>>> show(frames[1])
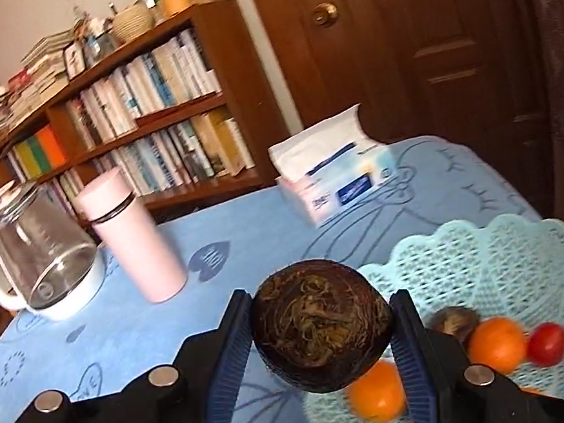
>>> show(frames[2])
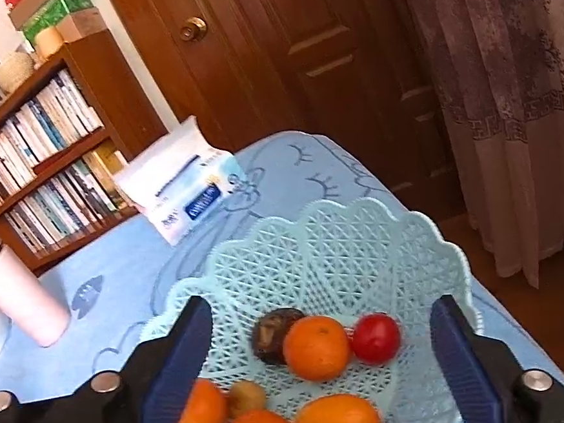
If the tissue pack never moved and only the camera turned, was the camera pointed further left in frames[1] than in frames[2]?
Yes.

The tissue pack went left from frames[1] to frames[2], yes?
Yes.

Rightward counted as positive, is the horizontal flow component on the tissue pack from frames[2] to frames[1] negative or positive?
Positive.

